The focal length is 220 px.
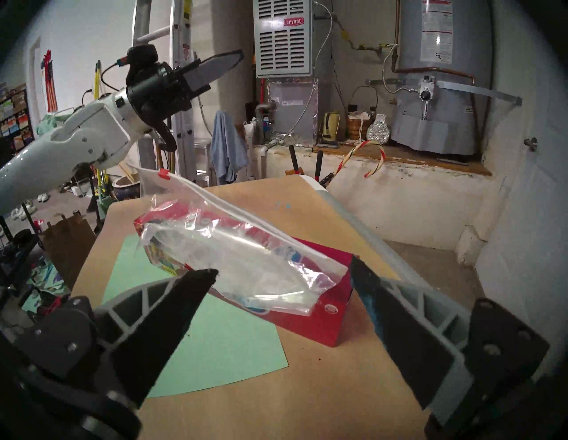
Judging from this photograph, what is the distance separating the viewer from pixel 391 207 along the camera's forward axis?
1.40 metres

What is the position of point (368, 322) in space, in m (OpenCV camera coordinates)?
(0.099, 0.122, 0.231)

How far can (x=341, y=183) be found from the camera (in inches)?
56.16

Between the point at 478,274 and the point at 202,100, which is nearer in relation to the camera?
the point at 478,274

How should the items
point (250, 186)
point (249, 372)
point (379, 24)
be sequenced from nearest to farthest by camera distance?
point (249, 372)
point (250, 186)
point (379, 24)

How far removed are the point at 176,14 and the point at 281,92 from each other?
79.2 cm

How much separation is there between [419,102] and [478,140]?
0.49 meters

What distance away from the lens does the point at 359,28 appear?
4.900 feet

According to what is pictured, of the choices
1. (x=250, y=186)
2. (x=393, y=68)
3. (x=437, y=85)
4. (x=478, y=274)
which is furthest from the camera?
(x=393, y=68)

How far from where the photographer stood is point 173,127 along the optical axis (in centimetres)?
114.1

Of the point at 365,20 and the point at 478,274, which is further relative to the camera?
the point at 365,20

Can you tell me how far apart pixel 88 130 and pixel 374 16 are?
6.933ft

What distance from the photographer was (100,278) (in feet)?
0.91

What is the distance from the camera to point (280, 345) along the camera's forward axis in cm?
21.3

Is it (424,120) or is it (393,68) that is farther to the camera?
(393,68)

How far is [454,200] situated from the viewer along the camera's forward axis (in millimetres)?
1221

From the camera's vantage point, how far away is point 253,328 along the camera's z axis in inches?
9.00

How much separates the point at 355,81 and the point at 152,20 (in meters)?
1.64

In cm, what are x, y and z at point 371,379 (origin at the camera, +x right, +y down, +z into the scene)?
(8.6, 15.6, 17.9)

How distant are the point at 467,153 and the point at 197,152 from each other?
182.1 cm

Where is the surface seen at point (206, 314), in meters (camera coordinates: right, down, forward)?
(-0.087, 0.117, 0.241)

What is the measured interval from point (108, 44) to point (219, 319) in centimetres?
253.5

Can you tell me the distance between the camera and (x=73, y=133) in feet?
0.82
